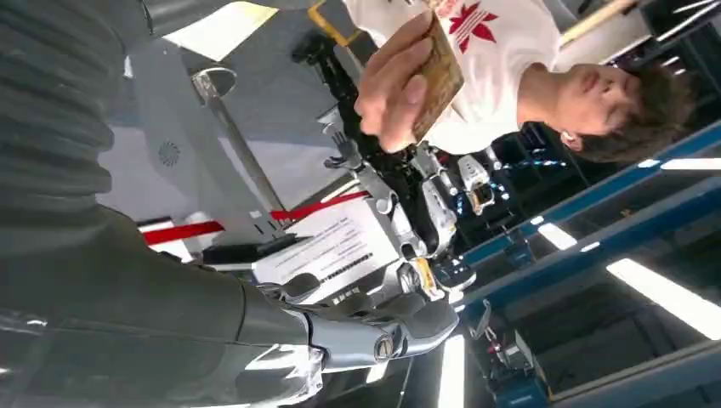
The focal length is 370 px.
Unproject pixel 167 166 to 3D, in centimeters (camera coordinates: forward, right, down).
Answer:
(137.2, -72.5, -15.3)

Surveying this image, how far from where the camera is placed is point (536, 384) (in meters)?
1.906

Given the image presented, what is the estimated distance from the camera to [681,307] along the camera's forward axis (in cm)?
230.9

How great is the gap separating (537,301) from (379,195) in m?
2.800

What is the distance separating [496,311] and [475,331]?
2.273 metres

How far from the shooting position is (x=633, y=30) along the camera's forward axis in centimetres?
233.5

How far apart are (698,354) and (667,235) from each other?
2167 mm

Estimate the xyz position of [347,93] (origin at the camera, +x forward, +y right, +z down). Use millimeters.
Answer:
(2080, -79, -639)

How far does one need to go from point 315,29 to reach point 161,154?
1.218 metres

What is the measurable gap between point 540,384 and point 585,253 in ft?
7.536

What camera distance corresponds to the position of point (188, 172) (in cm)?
134.4

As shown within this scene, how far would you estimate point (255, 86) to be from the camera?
2380 mm

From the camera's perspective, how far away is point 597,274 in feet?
12.098

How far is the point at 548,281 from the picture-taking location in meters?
3.888

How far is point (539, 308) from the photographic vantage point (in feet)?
12.205

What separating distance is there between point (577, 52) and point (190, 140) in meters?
2.442

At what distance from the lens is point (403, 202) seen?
1.944 meters

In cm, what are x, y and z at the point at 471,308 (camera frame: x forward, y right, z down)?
(406.9, 122.2, 112.4)
